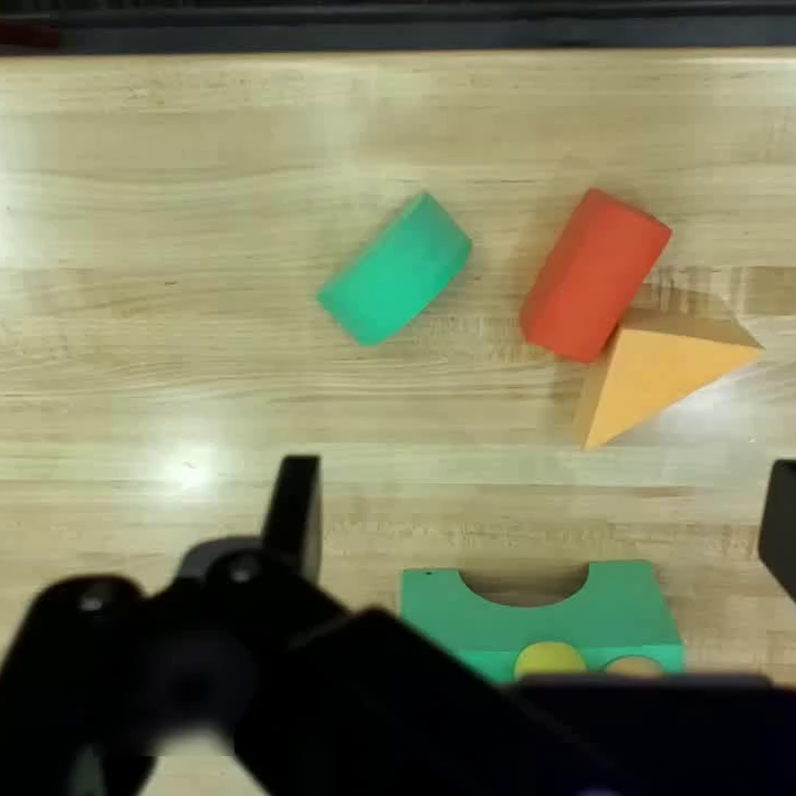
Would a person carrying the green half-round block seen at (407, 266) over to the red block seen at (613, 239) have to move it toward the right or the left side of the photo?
Right.

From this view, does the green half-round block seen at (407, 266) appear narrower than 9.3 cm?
Yes.

